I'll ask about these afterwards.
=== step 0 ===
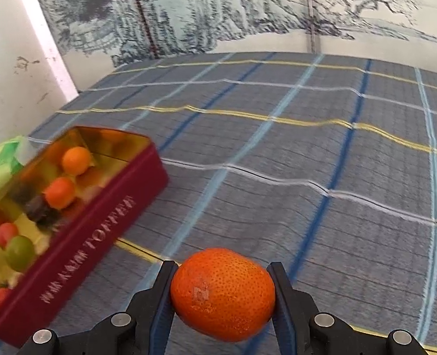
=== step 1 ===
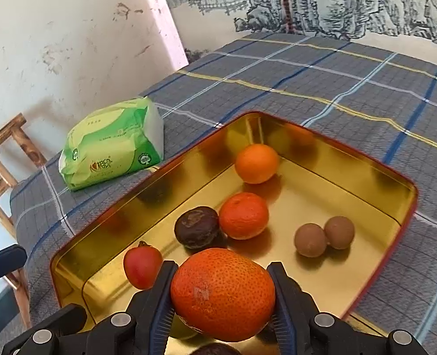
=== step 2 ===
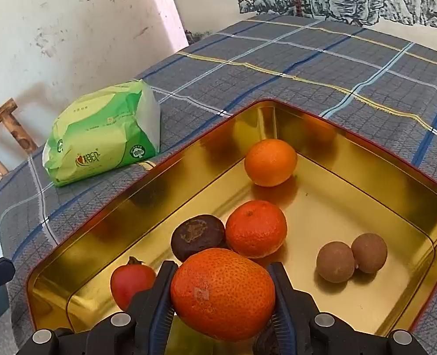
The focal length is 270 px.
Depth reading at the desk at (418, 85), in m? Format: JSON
{"value_m": 0.274}
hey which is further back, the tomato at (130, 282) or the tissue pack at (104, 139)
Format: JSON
{"value": "tissue pack"}
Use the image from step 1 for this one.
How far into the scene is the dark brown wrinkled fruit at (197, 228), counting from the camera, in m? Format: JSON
{"value_m": 0.205}
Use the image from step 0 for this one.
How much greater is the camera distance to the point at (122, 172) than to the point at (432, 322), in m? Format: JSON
{"value_m": 0.108}
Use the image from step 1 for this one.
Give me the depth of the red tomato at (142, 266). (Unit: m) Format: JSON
{"value_m": 0.187}
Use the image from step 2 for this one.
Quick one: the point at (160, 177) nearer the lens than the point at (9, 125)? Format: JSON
{"value": true}
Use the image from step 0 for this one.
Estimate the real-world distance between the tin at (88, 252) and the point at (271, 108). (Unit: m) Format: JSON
{"value_m": 0.283}
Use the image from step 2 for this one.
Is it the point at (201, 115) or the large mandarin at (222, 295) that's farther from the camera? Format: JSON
{"value": "point at (201, 115)"}
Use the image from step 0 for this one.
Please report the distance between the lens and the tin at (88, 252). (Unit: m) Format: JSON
{"value_m": 0.205}
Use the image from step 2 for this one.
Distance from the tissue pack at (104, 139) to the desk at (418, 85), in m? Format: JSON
{"value_m": 0.388}
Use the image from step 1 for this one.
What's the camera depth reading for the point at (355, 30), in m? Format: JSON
{"value_m": 0.559}
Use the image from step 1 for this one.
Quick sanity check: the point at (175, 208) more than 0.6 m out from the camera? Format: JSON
{"value": false}
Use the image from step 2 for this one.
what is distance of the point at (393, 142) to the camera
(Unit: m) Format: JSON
{"value_m": 0.217}
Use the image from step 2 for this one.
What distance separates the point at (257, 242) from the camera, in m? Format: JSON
{"value_m": 0.156}
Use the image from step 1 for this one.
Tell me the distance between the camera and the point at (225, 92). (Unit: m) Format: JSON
{"value_m": 0.413}
